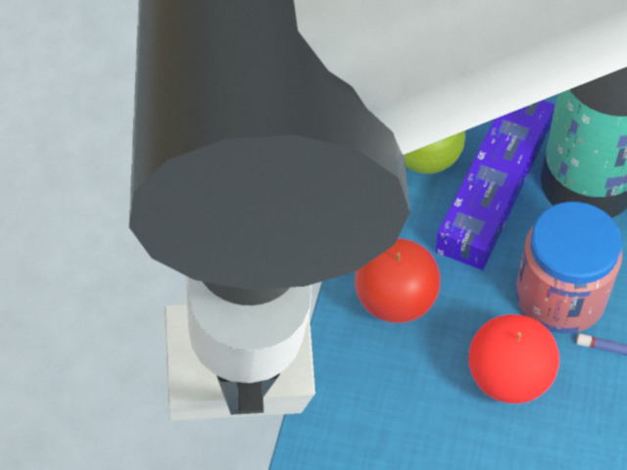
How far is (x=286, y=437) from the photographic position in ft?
3.238

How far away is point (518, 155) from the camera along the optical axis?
108.9 centimetres

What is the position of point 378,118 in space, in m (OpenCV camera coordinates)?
(0.023, -0.040, 0.414)

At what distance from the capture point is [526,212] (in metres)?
1.096

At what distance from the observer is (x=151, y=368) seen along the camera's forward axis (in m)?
1.695

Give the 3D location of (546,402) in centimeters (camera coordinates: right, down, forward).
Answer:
(19.4, 14.0, 99.5)

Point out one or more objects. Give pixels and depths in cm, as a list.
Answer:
- jar (568, 266): 95.1 cm

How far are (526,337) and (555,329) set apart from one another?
75 mm

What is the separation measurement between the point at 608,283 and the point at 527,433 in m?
0.140

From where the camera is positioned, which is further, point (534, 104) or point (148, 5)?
point (534, 104)

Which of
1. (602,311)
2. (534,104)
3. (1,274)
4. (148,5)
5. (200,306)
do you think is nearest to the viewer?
(148,5)

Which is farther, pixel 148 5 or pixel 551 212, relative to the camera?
pixel 551 212

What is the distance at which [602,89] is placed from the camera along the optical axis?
93.8 cm

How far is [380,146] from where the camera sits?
16.04 inches

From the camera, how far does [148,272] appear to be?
5.842 ft

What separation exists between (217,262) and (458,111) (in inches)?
4.28

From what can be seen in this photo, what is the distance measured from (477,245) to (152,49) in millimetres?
643

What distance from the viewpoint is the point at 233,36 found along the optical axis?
409 millimetres
